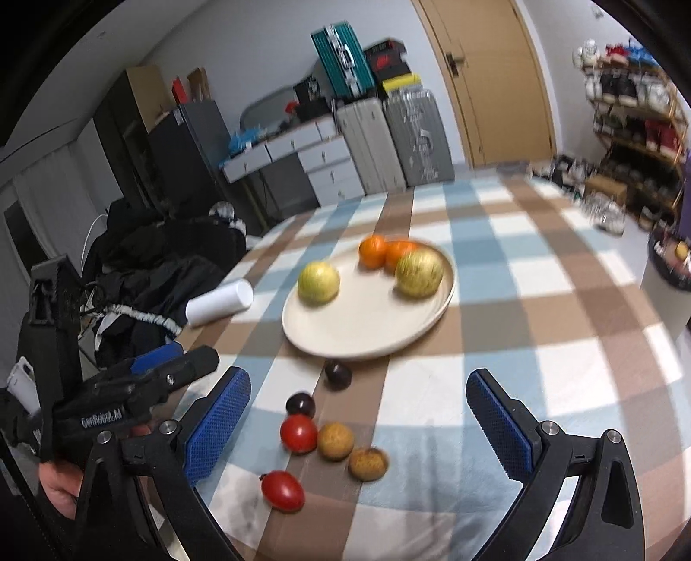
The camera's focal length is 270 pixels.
> Along the viewing direction, how far away is the suitcases near (389, 147) (centimeters)? Reply in plain English.
169 centimetres or so.
